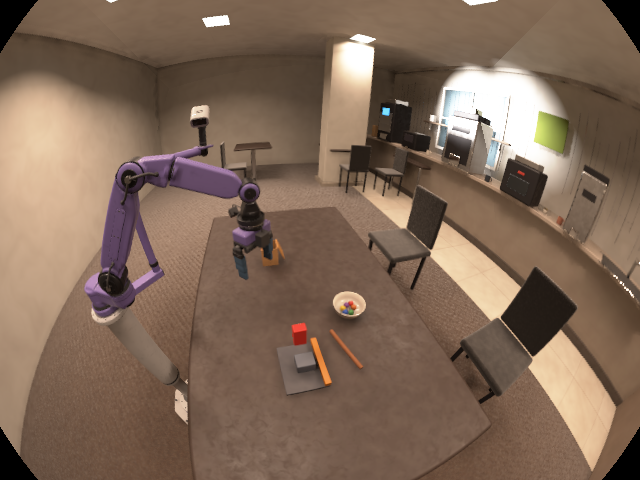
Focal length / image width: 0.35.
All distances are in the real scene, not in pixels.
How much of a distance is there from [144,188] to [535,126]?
7.510m

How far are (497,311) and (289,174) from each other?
470.9cm

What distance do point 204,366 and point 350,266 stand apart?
81.3 centimetres

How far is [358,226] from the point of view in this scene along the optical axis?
9.965 ft

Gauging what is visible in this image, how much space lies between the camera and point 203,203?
11.368 ft

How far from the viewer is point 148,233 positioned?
2580 millimetres

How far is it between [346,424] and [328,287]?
596 millimetres

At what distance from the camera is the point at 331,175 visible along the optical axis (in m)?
4.293

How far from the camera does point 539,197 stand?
5.706ft

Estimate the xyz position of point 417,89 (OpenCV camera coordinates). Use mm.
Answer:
(2535, -3914, 4499)

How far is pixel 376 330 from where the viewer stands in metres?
0.798

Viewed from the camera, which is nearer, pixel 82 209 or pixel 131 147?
pixel 82 209

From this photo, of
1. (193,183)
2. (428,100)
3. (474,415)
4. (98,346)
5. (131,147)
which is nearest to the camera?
(193,183)

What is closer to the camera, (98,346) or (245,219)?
(245,219)

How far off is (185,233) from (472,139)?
415.7 cm

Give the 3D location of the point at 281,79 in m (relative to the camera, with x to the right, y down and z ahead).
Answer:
(-0.975, -4.063, 4.582)

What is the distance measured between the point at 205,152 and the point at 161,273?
0.474 meters

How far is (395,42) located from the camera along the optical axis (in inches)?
108.54

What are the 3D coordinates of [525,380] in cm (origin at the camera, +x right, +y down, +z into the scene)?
(173.3, 118.5, 102.9)

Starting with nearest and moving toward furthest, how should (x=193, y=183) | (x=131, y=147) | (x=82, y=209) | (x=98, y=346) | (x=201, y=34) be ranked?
(x=193, y=183)
(x=98, y=346)
(x=82, y=209)
(x=201, y=34)
(x=131, y=147)

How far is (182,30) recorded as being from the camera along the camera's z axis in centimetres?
186.4

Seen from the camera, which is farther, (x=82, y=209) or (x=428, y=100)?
(x=428, y=100)

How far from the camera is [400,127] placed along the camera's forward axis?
4193 mm
